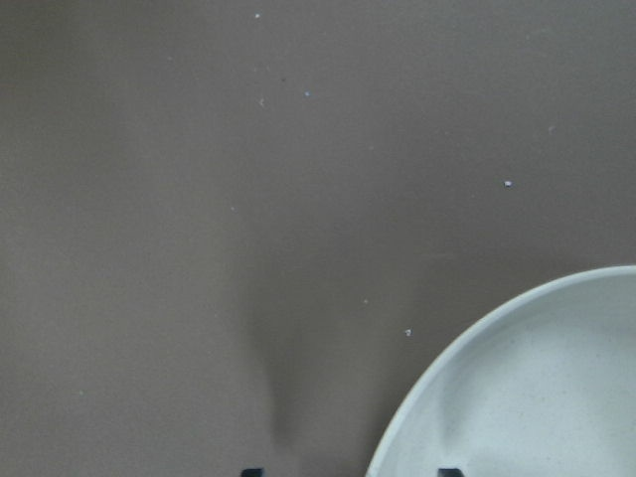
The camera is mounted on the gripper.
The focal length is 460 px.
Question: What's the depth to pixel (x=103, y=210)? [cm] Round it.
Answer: Approximately 17 cm

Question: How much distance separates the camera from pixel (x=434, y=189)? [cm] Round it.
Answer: Approximately 18 cm

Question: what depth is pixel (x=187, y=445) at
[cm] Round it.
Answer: Approximately 17 cm

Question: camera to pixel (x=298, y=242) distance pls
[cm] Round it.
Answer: Approximately 17 cm

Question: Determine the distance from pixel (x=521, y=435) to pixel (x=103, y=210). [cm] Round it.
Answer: Approximately 17 cm

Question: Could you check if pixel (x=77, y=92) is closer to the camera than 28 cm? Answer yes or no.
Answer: Yes

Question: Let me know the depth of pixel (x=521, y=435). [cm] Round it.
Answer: Approximately 17 cm

